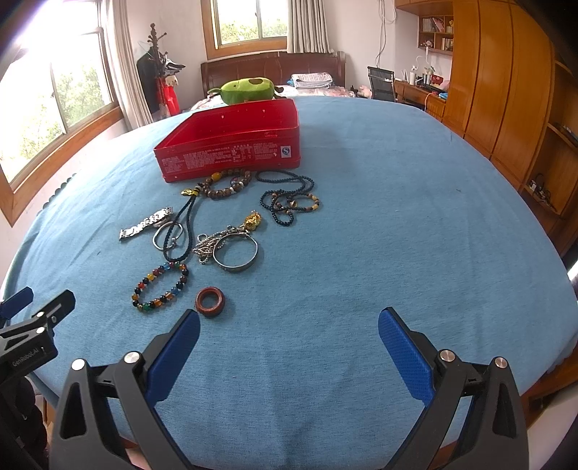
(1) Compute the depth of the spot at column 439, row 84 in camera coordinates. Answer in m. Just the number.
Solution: 1.80
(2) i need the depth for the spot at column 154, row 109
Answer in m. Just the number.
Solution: 1.76
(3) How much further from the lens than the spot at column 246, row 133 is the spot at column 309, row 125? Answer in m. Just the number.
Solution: 0.18
